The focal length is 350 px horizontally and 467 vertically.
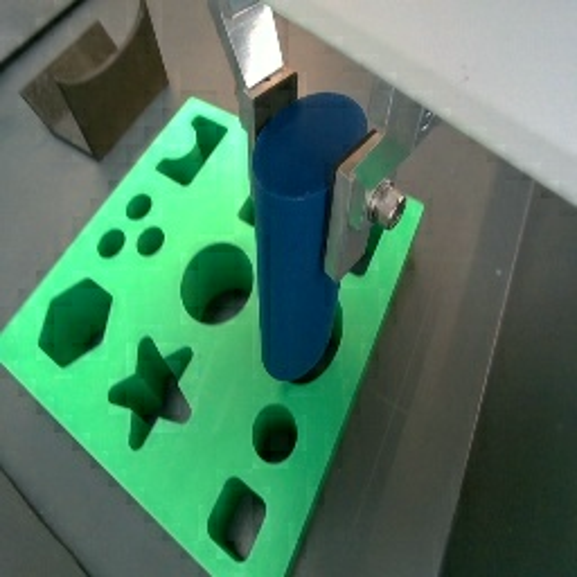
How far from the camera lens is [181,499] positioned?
0.196 metres

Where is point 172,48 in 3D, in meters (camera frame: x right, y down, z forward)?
(-0.146, -0.243, 0.466)

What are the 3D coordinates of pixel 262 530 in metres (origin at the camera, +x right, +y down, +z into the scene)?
(-0.010, 0.096, 0.187)

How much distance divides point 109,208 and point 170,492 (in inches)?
7.14

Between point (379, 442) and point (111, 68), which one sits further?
point (111, 68)

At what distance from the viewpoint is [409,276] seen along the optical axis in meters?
0.300

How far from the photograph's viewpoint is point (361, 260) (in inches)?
11.99

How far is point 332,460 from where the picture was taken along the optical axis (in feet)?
0.736

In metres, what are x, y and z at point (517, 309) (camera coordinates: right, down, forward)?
(0.178, 0.011, 0.265)

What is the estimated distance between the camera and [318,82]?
414 millimetres

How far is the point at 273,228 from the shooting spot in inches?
4.89

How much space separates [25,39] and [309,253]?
1.865 feet

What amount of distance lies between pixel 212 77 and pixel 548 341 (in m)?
0.397

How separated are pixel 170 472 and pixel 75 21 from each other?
21.37 inches

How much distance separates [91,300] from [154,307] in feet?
0.216

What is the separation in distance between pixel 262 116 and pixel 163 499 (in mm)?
162

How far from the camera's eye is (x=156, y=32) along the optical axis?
19.10 inches

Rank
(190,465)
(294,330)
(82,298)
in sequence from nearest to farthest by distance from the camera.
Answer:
(294,330) → (190,465) → (82,298)

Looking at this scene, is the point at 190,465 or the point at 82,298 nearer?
the point at 190,465

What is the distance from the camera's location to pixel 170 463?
0.204m

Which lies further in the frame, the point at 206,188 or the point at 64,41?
the point at 64,41

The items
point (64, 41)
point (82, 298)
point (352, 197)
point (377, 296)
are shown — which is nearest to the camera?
point (352, 197)

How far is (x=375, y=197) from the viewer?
0.108 m
